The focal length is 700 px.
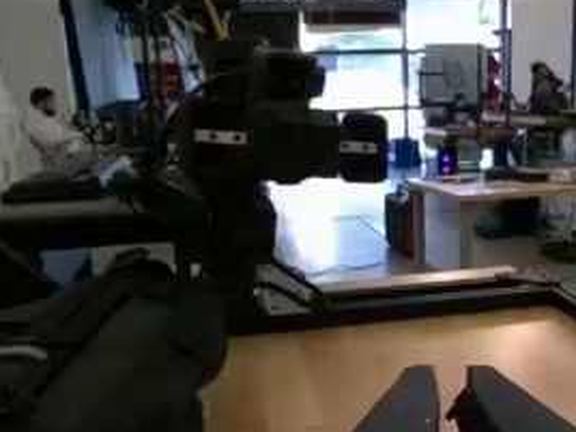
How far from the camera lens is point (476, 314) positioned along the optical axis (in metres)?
0.79

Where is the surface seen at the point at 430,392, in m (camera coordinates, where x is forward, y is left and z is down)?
(0.093, -0.020, 0.024)

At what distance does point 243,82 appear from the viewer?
58.9cm

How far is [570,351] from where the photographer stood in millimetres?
657

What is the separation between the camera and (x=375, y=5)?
5187 millimetres

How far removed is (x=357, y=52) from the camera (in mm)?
5110

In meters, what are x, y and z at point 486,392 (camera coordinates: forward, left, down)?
(0.091, -0.027, 0.024)

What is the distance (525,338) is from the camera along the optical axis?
700mm

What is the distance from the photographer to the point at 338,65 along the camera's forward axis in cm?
512.8

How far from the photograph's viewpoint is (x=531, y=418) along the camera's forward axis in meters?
0.08

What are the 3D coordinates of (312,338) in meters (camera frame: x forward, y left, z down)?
(0.750, -0.028, 0.132)

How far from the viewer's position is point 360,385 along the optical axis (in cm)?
61.9

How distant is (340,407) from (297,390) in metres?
0.05
